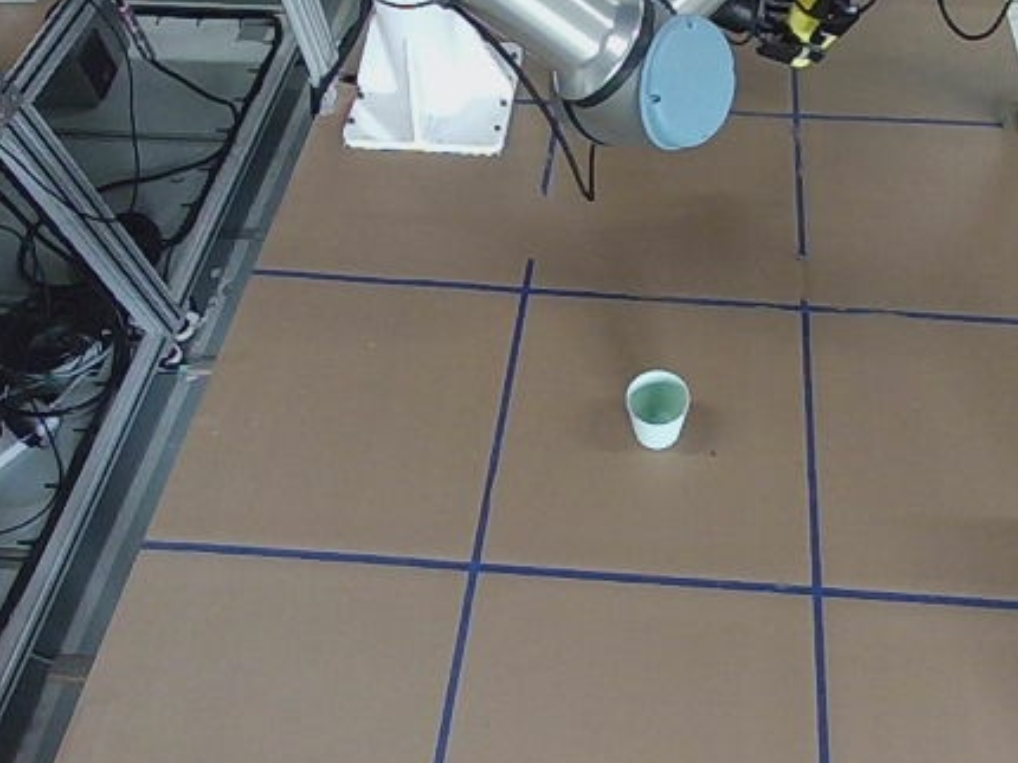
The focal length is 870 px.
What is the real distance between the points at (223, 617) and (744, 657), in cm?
58.8
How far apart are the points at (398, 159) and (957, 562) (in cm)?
100.4
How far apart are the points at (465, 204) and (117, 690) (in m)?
0.766
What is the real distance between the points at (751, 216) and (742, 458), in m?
0.410
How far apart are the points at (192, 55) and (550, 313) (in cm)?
206.9
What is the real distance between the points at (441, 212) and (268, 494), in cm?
48.8
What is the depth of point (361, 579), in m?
1.014
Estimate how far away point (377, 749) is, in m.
0.912
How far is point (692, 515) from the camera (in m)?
1.060
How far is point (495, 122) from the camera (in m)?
1.433
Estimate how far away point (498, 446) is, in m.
1.115
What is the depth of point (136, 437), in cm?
200.8
